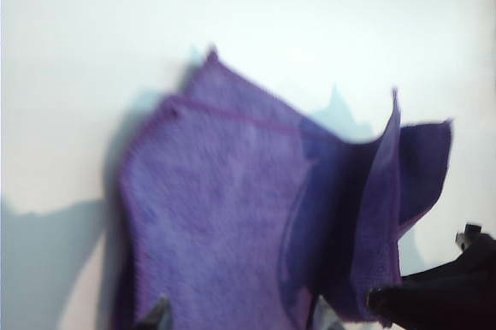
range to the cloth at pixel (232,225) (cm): 21.8
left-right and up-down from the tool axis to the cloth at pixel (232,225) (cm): 1.9 to the left, then 6.0 down
